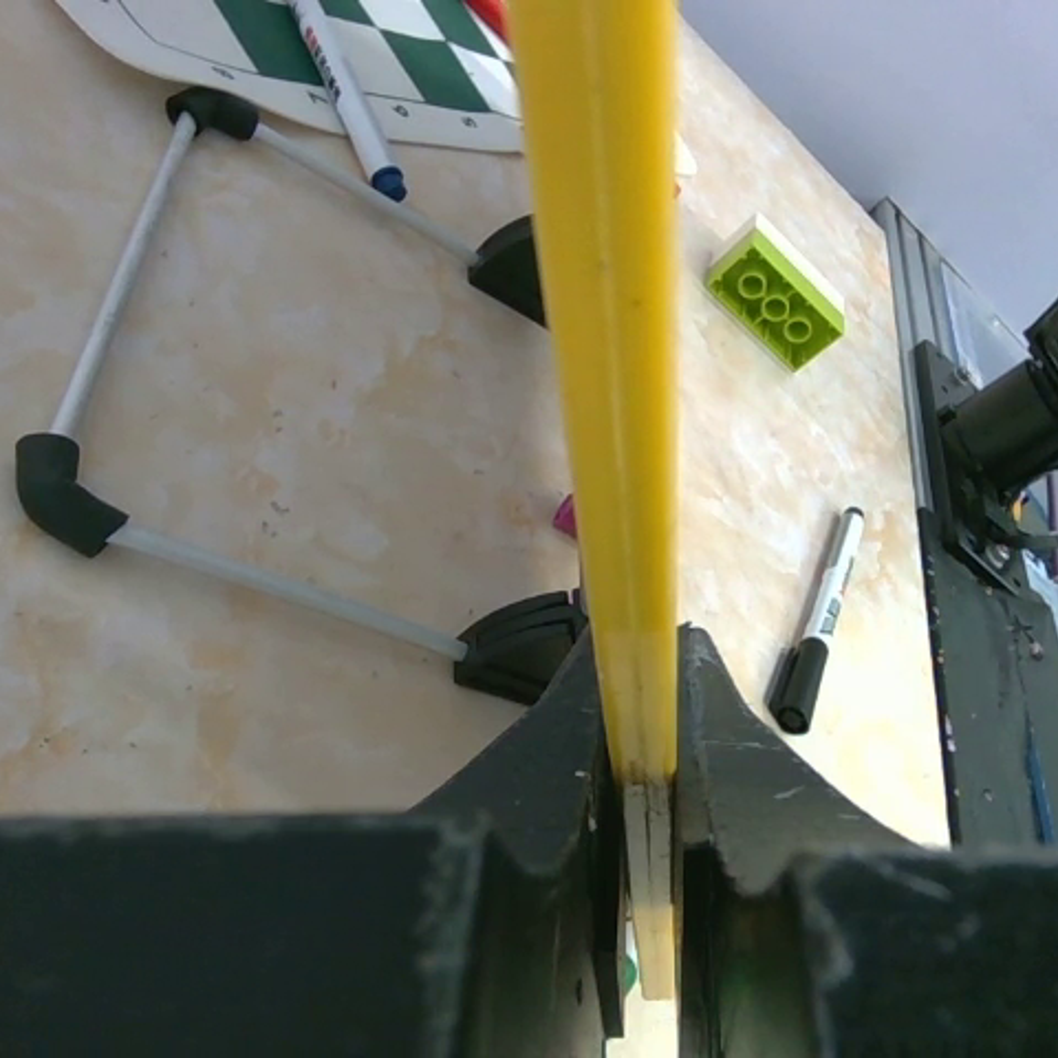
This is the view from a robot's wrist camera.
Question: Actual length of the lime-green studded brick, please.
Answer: My estimate is 7.0cm.

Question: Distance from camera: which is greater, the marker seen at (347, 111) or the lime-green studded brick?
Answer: Probably the lime-green studded brick.

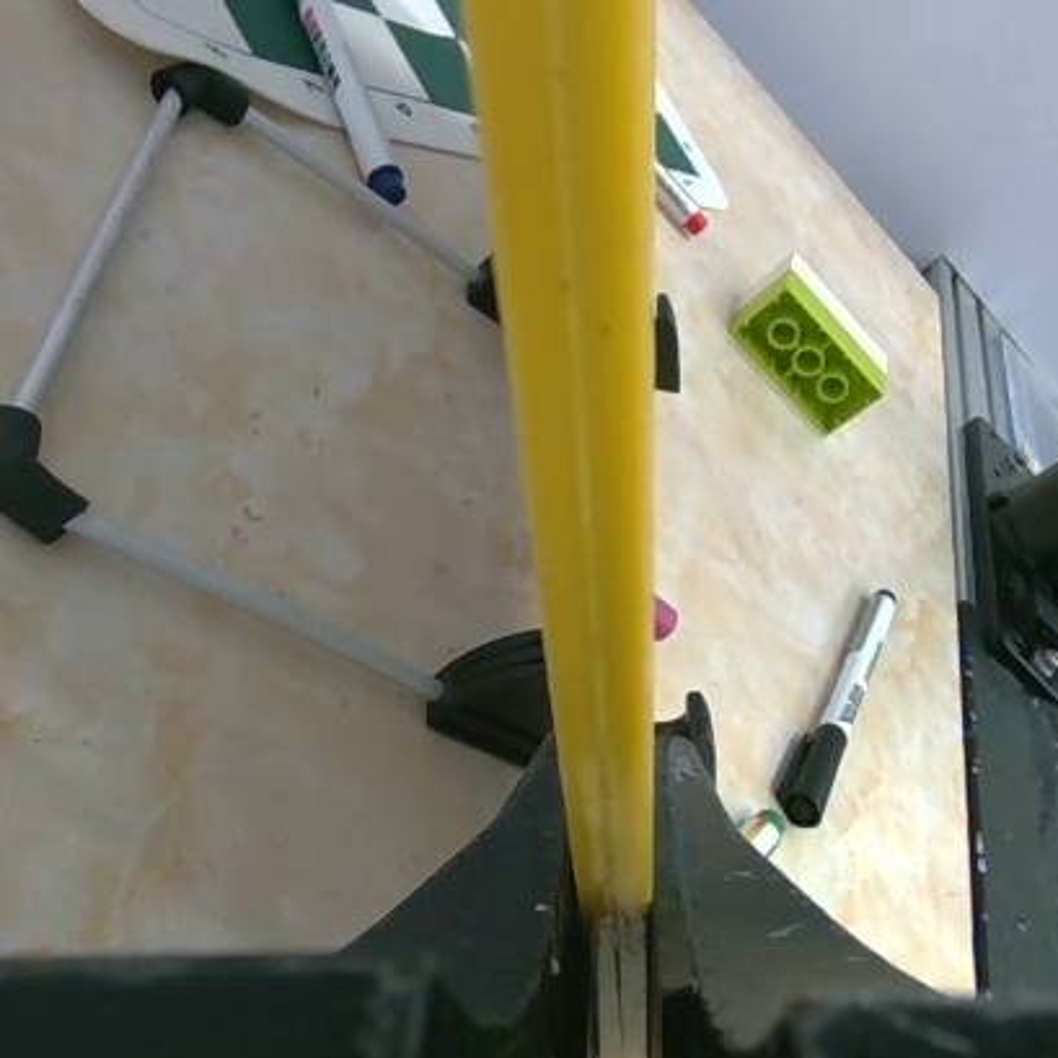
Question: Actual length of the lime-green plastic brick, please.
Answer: My estimate is 6.9cm.

